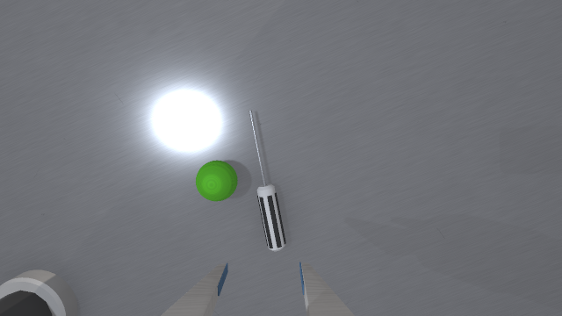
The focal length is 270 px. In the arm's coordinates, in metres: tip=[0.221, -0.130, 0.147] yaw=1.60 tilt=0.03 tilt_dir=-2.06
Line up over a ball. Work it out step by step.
Ball: at (216, 181)
Where the gripper would land: (276, 196)
Offset right in the picture ≈ -0.056 m
Offset up in the picture ≈ 0.023 m
Picture right, in the arm's axes = (cos(yaw), sin(yaw)) = (cos(1.60), sin(1.60)) = (-0.029, 1.000)
Picture up, in the arm's axes = (-sin(yaw), cos(yaw)) = (-1.000, -0.029)
Move = offset right × picture right + offset up × picture up = -0.056 × (-0.029, 1.000) + 0.023 × (-1.000, -0.029) = (-0.021, -0.057) m
Goal = tip + move = (0.221, -0.130) + (-0.021, -0.057) = (0.200, -0.187) m
Length of the move = √((-0.021)² + (-0.057)²) = 0.061 m
Lined up before moving (within 0.02 m)? 0.061 ≥ 0.02, so no
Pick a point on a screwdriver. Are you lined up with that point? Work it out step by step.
Screwdriver: at (269, 206)
Where the gripper would land: (276, 196)
Offset right in the picture ≈ -0.007 m
Offset up in the picture ≈ -0.010 m
Picture right, in the arm's axes = (cos(yaw), sin(yaw)) = (cos(1.60), sin(1.60)) = (-0.029, 1.000)
Picture up, in the arm's axes = (-sin(yaw), cos(yaw)) = (-1.000, -0.029)
Move = offset right × picture right + offset up × picture up = -0.007 × (-0.029, 1.000) + (-0.010) × (-1.000, -0.029) = (0.010, -0.007) m
Goal = tip + move = (0.221, -0.130) + (0.010, -0.007) = (0.231, -0.137) m
Length of the move = √(0.010² + (-0.007)²) = 0.012 m
Lined up (within 0.02 m)? 0.012 < 0.02, so yes
